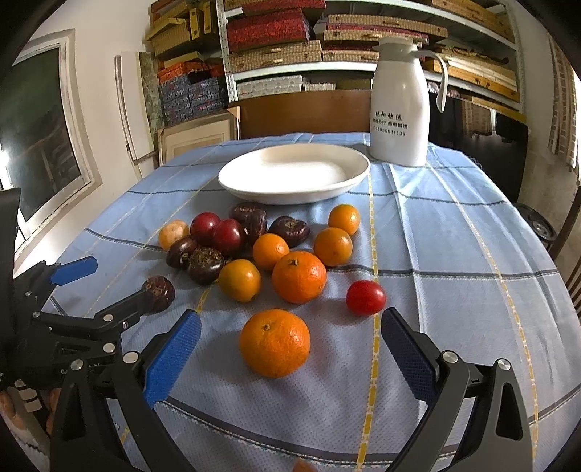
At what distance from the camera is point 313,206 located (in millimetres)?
307

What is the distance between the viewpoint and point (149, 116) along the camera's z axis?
3.797ft

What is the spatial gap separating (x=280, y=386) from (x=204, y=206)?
306mm

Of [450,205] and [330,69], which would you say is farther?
[330,69]

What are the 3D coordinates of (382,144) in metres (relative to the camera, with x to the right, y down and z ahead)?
(0.196, -0.222, 0.418)

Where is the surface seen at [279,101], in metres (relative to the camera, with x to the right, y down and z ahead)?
(-0.074, -0.831, 1.081)

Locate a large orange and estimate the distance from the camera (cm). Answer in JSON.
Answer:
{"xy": [274, 342], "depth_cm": 12.3}

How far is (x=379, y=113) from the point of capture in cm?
38.3

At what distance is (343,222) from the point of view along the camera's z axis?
23.5 cm

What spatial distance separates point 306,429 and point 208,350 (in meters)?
0.096

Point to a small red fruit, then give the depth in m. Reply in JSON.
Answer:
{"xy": [365, 297], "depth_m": 0.161}

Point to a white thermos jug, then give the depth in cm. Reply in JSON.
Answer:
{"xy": [399, 105], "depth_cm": 34.5}

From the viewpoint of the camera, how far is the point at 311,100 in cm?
104.0

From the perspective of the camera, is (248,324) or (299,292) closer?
(248,324)

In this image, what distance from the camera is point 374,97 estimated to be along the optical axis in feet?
1.253

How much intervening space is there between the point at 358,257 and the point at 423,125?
1.193 feet

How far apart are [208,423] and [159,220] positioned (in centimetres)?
33.0

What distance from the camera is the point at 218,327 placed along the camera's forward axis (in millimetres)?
174

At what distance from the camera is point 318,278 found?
0.571ft

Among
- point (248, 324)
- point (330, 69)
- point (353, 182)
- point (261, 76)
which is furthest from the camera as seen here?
point (261, 76)
